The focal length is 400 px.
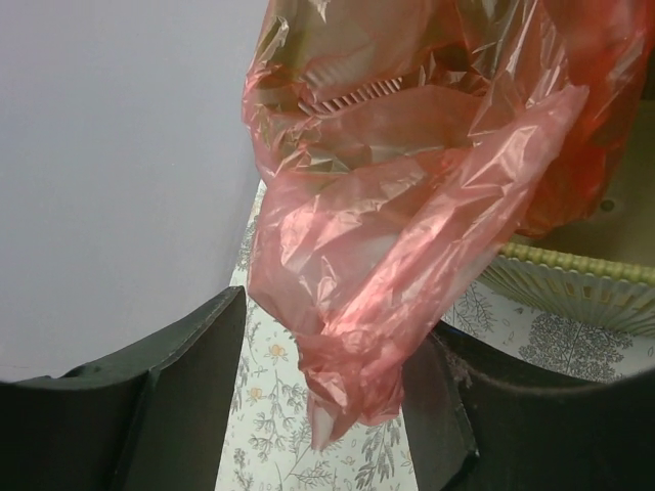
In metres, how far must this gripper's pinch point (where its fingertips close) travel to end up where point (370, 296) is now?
0.06

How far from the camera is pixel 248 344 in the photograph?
20.11 inches

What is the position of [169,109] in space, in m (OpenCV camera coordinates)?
(-0.180, -0.168, 0.480)

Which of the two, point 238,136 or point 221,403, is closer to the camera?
point 221,403

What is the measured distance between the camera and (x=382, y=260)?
0.300 ft

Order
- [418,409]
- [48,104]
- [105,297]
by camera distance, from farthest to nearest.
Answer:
1. [105,297]
2. [48,104]
3. [418,409]

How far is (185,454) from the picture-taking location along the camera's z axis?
0.280 ft

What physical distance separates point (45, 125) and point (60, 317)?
190 mm

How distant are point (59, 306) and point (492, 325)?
42.3cm

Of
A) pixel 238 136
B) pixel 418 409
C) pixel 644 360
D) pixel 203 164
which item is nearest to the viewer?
pixel 418 409

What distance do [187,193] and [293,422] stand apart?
305 millimetres

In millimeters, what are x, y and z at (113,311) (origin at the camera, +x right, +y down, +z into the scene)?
(-231, 70, 446)

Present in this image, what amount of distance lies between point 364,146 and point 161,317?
434mm

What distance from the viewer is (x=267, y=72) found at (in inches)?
6.08

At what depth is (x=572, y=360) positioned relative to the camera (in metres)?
0.33

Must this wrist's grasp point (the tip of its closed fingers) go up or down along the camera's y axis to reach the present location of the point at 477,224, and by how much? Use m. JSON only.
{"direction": "up", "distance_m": 0.023}

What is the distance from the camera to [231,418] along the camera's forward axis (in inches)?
19.43

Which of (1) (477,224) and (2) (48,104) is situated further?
(2) (48,104)

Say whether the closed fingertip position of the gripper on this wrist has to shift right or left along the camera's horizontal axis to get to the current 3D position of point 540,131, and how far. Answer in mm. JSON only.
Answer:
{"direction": "right", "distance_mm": 49}

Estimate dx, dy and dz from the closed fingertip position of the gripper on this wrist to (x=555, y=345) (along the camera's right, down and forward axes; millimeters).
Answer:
(200, 63, 186)

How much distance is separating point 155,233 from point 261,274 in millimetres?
410

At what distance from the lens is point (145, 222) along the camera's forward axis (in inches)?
18.44

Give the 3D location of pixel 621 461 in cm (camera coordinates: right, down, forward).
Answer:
(3.0, 2.1, 3.9)

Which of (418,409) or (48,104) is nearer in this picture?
(418,409)

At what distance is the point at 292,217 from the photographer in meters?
0.11

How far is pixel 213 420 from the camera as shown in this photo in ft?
0.35

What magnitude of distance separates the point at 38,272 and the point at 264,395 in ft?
0.90
